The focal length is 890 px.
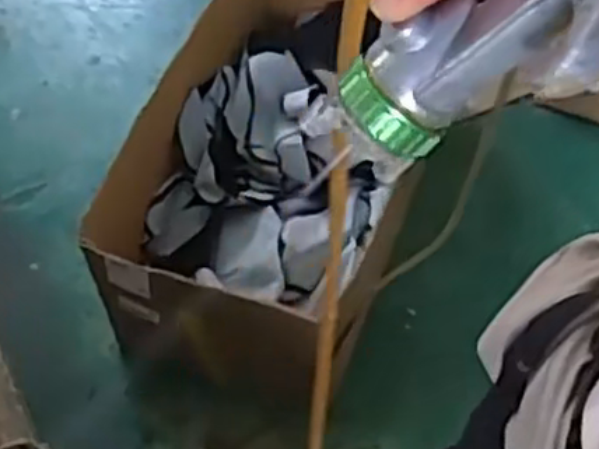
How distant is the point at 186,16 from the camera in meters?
2.228

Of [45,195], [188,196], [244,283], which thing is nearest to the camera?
[244,283]

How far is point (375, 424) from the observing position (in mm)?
1514

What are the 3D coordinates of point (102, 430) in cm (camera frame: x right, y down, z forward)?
(-33.9, 35.6, 151.0)

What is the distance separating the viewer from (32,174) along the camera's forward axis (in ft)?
6.235

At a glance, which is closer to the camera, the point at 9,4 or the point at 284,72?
the point at 284,72

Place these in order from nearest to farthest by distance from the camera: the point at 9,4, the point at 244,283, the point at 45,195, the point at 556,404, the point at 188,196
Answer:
the point at 556,404 → the point at 244,283 → the point at 188,196 → the point at 45,195 → the point at 9,4

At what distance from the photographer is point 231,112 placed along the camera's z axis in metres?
1.701

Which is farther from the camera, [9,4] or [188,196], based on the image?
[9,4]

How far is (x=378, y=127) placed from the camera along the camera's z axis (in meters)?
0.237

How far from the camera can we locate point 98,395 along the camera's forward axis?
154.9 cm

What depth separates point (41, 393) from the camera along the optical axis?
151.7 centimetres

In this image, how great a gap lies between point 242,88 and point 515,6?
1529mm

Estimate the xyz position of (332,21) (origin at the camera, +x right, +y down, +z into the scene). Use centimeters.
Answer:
(6.7, -42.6, 191.4)

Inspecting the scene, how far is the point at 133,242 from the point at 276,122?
348mm

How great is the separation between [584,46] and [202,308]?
1.195m

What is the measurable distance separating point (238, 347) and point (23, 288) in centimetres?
51.2

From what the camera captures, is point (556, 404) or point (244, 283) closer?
point (556, 404)

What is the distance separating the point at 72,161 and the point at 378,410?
88.0 centimetres

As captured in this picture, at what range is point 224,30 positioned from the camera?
6.010 feet

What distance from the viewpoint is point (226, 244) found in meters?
1.544

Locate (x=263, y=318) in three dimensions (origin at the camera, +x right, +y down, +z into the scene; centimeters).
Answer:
(-5.3, 14.0, 132.9)

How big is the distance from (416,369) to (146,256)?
20.63 inches
